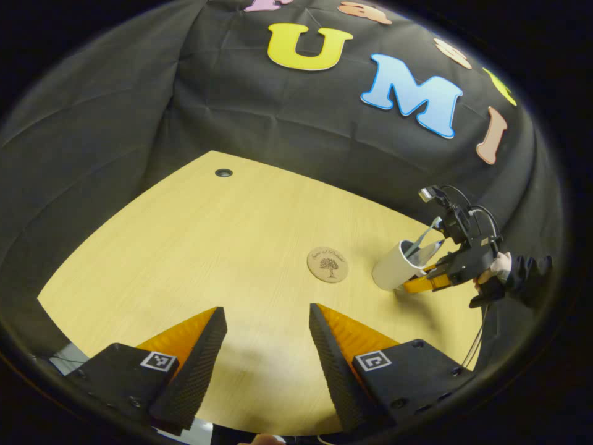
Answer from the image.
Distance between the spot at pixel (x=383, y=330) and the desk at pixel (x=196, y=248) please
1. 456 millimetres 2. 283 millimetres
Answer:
1
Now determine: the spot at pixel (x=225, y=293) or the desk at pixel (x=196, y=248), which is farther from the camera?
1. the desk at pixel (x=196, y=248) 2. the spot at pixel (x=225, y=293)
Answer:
1
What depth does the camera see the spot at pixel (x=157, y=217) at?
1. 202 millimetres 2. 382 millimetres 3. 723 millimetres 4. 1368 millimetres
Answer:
2
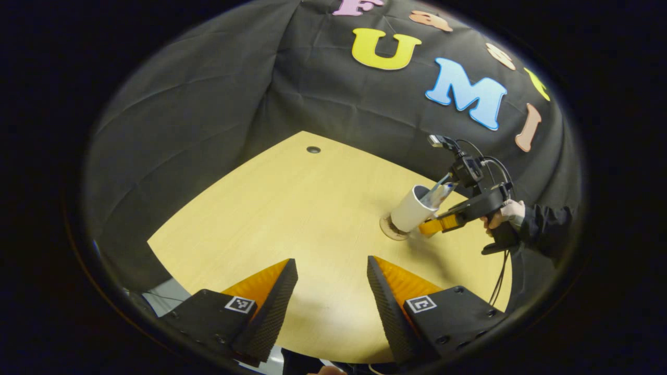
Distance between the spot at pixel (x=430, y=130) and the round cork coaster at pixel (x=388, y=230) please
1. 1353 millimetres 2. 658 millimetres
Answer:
2
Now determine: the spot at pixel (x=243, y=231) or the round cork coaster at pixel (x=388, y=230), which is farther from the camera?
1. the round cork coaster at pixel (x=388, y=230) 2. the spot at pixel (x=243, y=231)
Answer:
1
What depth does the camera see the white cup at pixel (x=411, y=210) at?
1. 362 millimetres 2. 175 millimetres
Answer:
1
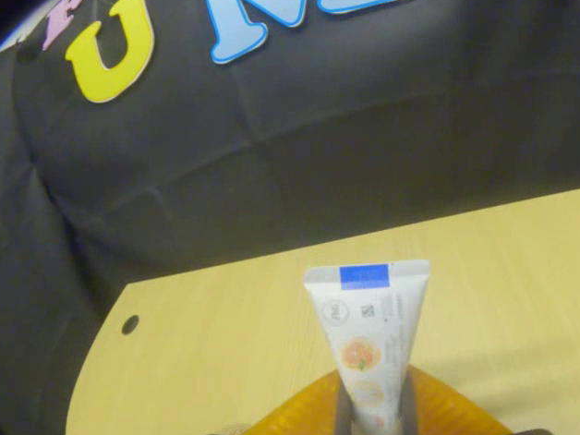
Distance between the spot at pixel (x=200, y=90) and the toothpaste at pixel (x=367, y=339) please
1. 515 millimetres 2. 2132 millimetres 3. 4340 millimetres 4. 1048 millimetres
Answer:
1
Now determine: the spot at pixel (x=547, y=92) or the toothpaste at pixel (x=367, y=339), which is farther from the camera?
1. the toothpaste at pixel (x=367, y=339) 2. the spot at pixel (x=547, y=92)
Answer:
2
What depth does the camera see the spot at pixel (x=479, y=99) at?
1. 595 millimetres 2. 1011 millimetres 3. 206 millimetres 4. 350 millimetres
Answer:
4
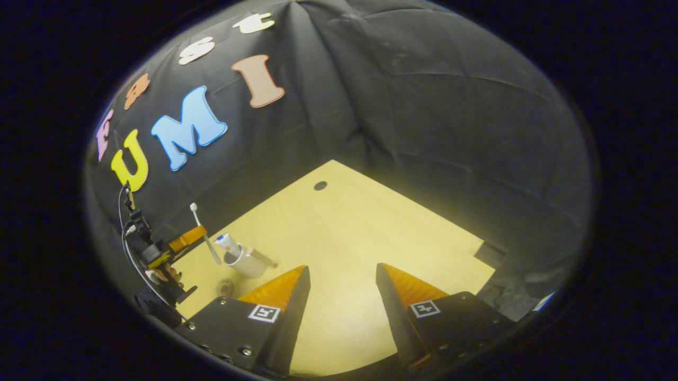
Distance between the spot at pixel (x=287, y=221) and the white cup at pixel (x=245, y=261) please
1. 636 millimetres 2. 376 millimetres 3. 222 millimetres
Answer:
3
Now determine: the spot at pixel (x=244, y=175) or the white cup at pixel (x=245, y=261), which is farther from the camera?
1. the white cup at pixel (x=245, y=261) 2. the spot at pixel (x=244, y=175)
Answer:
2
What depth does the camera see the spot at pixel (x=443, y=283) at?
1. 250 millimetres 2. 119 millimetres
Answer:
1
